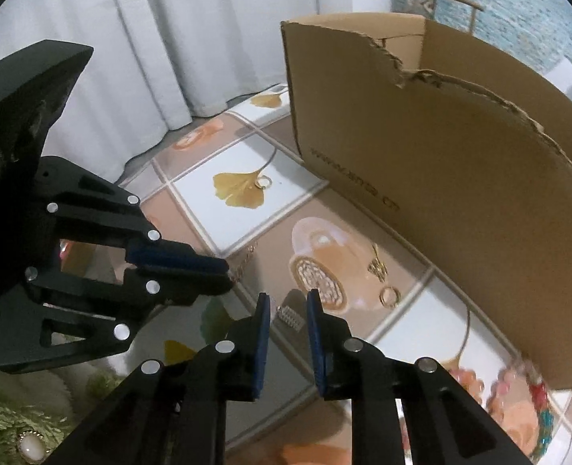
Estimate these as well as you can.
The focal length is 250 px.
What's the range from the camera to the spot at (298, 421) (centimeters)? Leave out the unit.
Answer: 9.9
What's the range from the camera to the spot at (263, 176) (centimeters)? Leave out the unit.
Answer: 19.0
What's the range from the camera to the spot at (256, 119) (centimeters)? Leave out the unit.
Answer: 23.6
